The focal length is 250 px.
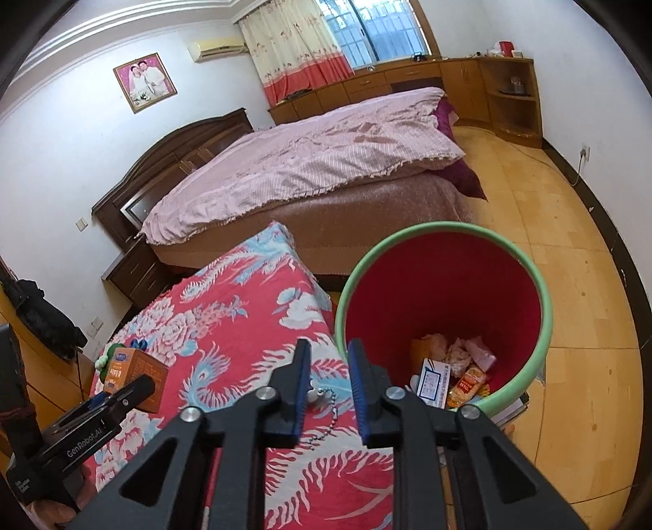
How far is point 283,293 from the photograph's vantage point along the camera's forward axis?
0.980 ft

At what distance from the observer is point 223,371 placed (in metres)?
0.246

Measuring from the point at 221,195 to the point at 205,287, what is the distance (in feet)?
2.773

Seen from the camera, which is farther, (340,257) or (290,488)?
(340,257)

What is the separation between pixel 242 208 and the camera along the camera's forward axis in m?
0.902

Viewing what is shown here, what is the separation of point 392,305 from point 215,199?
1.046 metres

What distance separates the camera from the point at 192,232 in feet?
3.644

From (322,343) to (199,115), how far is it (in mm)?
2889

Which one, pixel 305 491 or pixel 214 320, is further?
pixel 214 320

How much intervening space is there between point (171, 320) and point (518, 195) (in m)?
1.595

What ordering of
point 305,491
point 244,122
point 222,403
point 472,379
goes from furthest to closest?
point 244,122 → point 472,379 → point 222,403 → point 305,491

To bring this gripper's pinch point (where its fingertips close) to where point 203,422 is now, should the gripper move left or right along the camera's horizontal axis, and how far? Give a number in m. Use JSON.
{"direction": "left", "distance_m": 0.039}

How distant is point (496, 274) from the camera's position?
271mm

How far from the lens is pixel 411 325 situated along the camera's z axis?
1.357 ft

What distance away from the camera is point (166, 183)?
5.731 feet

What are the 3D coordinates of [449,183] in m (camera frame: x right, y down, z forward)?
(0.325, -0.264, 0.568)

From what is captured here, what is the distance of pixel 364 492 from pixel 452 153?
681 mm

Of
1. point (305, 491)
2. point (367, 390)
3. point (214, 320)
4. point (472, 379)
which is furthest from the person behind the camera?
point (472, 379)

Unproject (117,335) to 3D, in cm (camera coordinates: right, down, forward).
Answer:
(-50.4, 12.5, 43.5)

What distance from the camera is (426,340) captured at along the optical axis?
0.417 meters

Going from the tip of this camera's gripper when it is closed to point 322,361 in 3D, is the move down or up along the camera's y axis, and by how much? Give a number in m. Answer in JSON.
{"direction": "down", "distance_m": 0.031}

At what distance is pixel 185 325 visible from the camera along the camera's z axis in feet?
1.115

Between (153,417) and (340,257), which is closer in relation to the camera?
(153,417)

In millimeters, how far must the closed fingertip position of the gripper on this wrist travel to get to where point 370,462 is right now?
90

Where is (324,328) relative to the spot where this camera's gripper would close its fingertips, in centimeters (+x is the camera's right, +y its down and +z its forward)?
(-0.4, 0.7, 10.9)

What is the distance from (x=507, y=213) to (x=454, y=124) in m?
1.738

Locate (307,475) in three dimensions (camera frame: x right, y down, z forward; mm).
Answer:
(-14, 141, 144)
